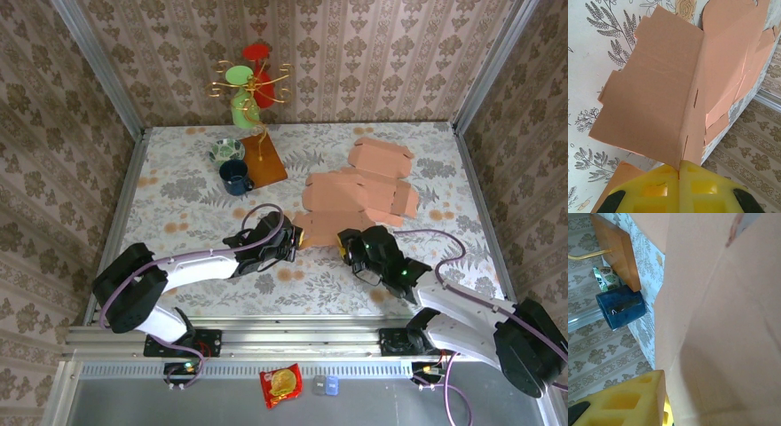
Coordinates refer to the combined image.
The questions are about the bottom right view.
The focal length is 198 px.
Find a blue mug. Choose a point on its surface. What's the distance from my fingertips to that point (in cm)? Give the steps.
Where the fingertips would meet: pixel (688, 379), depth ≈ 9.3 cm
Blue mug: pixel (621, 308), depth ≈ 40.2 cm
Ahead = object depth - fingertip depth = 40.2 - 9.3 = 30.9 cm
Right of the fingertips ≈ -13.2 cm
Down from the fingertips ≈ -2.8 cm
Straight-line distance = √(ahead² + right² + down²) = √(30.9² + (-13.2)² + (-2.8)²) = 33.7 cm
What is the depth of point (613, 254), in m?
0.430
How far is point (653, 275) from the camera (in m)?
0.339
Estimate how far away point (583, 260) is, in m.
0.654
